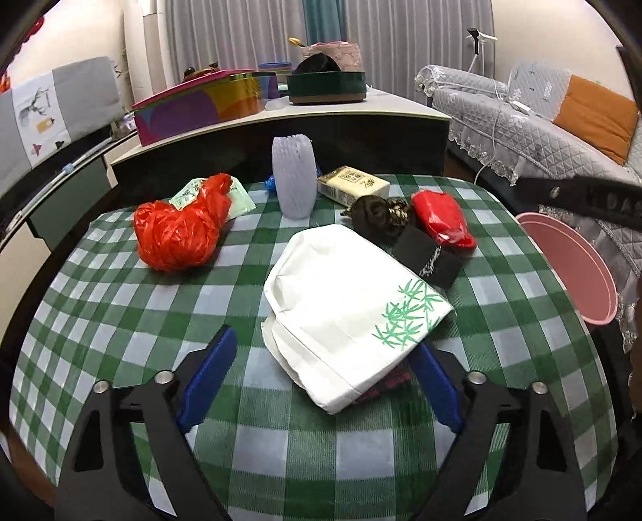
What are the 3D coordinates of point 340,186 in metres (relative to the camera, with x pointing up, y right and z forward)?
(0.086, 0.022, 0.276)

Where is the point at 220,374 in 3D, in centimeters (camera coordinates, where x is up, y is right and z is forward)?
(-4.7, -4.2, 8.8)

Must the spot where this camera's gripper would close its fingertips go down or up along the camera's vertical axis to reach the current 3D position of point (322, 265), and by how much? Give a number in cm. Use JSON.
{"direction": "up", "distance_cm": 3.3}

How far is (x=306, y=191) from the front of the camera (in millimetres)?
261

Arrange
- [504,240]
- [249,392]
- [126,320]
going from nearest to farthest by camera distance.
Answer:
1. [249,392]
2. [126,320]
3. [504,240]

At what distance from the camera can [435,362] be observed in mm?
83

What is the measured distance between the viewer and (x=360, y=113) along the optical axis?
286mm

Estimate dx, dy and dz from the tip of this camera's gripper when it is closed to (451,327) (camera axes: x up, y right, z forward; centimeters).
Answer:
(-1.4, 9.6, 3.0)

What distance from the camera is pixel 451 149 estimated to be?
3.902 feet

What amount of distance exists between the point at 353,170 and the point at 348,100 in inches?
6.14

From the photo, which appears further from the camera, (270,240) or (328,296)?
(270,240)

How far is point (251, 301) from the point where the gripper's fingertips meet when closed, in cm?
8.4

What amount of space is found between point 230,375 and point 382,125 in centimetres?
33.6

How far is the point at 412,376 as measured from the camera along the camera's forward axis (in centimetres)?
13.8

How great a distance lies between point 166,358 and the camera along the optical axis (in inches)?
6.06

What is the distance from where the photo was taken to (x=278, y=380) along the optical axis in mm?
144

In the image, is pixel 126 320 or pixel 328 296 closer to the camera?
pixel 328 296

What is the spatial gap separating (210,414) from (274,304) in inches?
3.55

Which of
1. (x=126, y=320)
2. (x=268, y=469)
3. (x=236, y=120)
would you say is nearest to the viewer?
(x=268, y=469)

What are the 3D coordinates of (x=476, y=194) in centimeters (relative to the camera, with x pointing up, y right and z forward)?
(9.6, 22.5, 29.9)

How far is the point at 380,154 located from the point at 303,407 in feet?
1.066

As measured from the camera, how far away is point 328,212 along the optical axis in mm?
282

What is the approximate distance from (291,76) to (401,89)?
1.975 m

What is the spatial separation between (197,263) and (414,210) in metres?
0.208

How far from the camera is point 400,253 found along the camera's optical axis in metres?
0.164

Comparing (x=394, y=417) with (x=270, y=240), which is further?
(x=270, y=240)

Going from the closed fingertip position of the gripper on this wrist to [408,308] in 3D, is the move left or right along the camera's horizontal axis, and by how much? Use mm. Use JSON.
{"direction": "right", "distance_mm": 41}
